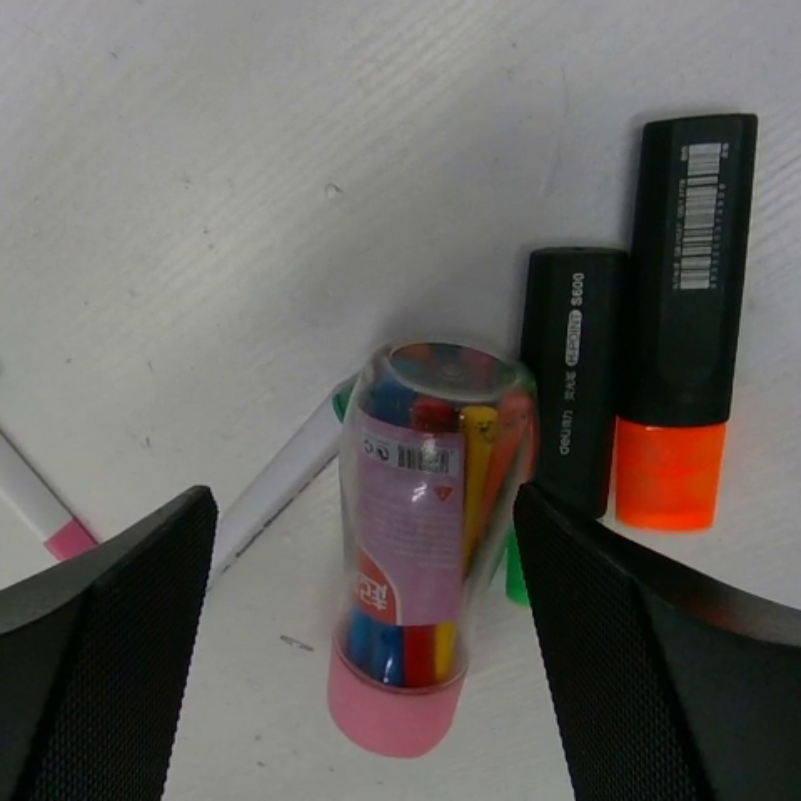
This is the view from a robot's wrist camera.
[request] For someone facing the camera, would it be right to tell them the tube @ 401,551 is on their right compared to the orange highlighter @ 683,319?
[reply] yes
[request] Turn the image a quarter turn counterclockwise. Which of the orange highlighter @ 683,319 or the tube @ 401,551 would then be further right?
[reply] the tube
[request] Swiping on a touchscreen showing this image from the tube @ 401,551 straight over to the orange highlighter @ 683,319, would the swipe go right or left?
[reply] right
